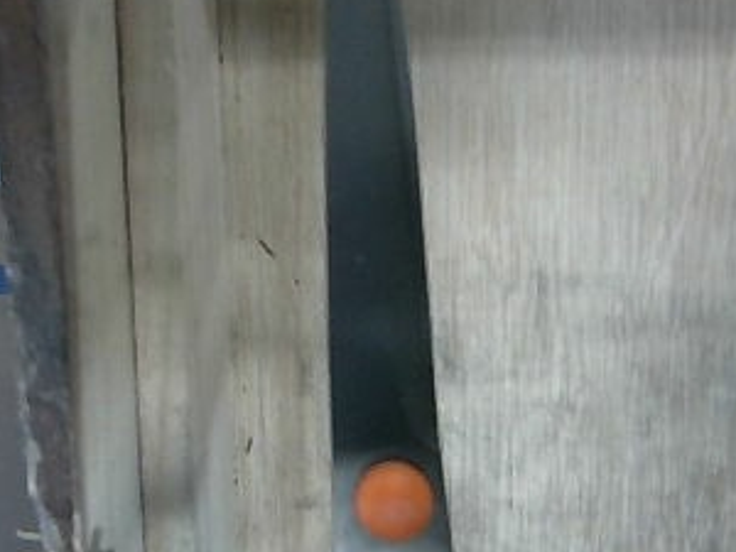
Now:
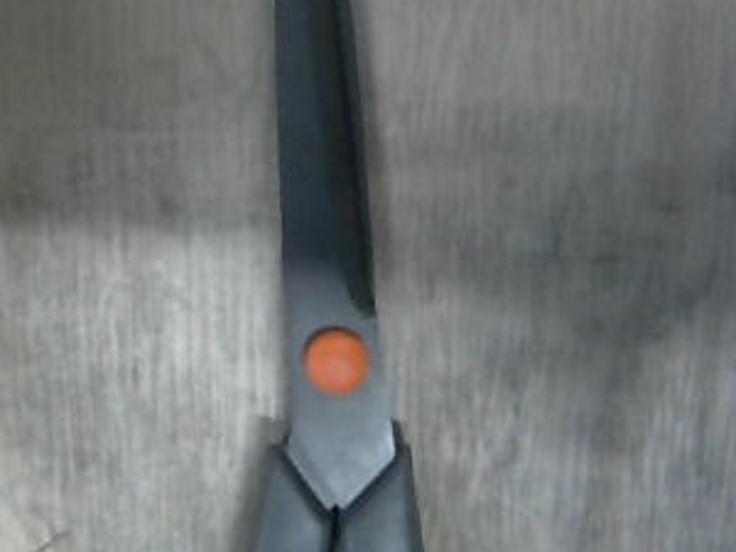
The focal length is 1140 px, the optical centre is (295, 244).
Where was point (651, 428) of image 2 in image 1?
out of view
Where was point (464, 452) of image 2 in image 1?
[674, 550]
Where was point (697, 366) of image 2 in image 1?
out of view
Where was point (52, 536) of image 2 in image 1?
out of view
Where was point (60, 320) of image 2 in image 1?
hidden
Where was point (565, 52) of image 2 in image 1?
out of view
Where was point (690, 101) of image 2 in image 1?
out of view
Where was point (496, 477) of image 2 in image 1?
out of view
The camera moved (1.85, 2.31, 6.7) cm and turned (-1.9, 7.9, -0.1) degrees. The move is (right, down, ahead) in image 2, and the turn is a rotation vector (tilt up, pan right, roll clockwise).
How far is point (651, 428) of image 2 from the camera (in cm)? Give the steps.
In image 1: out of view, so can't triangulate
Estimated depth ≈ 18.2 cm
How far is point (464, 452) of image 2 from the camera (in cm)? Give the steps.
In image 1: (674, 550)
Lens distortion: small
Corrected for the turn = (674, 550) rotated by (1.9, -7.9, 0.1) degrees = (503, 500)
Parallax in y = 500 − 452 = 48 px
Pixels from centre = 500 − 244 = 256 px
Depth = (focal length × move down − pixels from centre × move ahead) / parallax = (1140 × 2.31 − 256 × 6.7) / 48 = (2633.4 − 1715.2) / 48 = 918.2 / 48 = 19.1 cm
